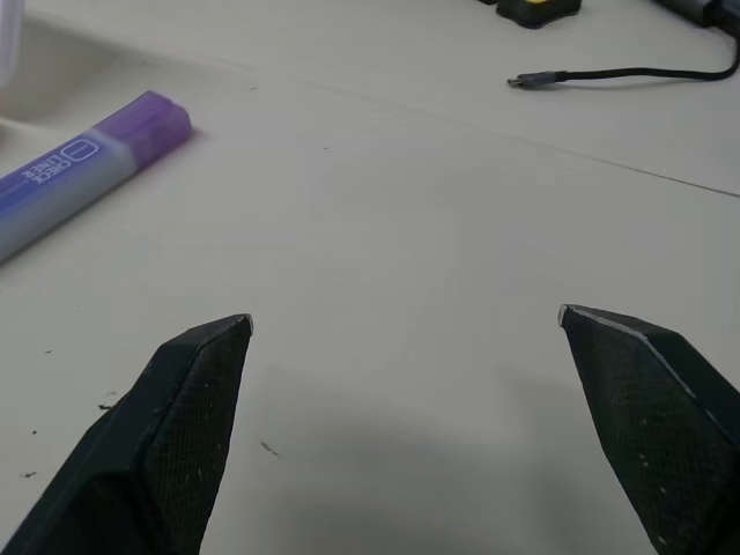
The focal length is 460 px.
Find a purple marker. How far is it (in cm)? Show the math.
Pixel: (52, 187)
Opposite edges: (65, 143), (99, 195)
Apparent size = sqrt((99 - 65)**2 + (195 - 143)**2) = 62 px
Actual size ~ 2.5 cm
Distance from the camera = focal length * actual size / apparent size = 460 * 2.5 / 62 = 18.5 cm
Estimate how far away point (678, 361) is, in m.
0.07
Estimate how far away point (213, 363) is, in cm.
7.9
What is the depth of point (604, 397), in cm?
8.6
